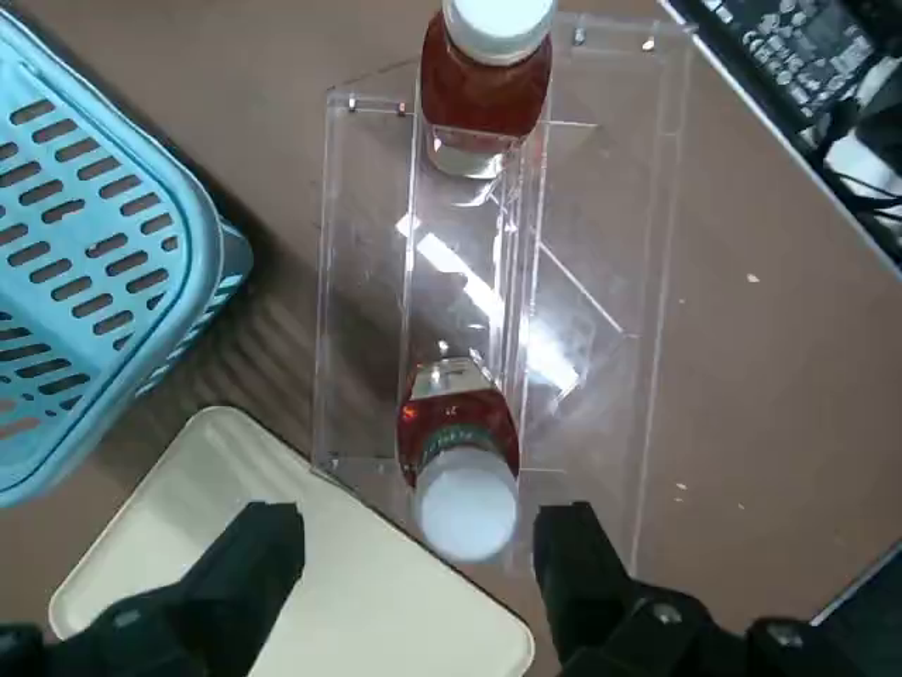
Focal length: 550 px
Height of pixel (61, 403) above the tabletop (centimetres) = 7
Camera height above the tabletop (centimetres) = 47
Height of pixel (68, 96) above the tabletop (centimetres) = 18
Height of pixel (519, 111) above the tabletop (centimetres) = 21
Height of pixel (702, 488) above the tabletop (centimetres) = 0
